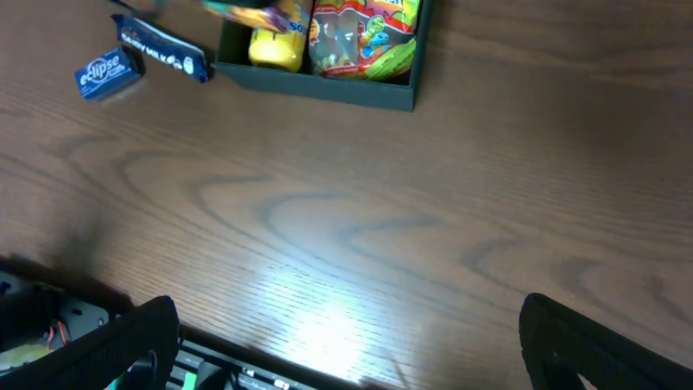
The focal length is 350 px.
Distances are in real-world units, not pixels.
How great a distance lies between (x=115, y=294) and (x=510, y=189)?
1.614 feet

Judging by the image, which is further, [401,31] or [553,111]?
[553,111]

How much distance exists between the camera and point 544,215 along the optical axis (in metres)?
0.359

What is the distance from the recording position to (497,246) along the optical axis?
0.366 metres

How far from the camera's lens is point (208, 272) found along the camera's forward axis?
1.390ft

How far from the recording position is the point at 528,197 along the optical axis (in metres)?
0.362

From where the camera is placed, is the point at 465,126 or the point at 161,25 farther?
the point at 161,25

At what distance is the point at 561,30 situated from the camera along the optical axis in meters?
0.363

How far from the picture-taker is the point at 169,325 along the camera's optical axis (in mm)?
92

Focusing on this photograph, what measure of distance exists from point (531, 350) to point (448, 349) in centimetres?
31.3

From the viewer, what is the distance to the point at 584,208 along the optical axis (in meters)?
0.352

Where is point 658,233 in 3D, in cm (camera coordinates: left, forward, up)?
(-30.8, 34.0, -3.9)

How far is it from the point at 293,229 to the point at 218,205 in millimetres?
100

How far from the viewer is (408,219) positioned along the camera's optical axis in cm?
38.3

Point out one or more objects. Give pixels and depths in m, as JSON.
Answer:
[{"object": "chocolate bar", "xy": [162, 49], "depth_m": 0.412}, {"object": "blue gum packet", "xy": [108, 74], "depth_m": 0.431}]

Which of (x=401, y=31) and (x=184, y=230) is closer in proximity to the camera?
(x=401, y=31)

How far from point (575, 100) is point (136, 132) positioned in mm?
512

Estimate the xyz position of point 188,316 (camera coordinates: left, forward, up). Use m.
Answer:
(0.188, 0.426, -0.150)
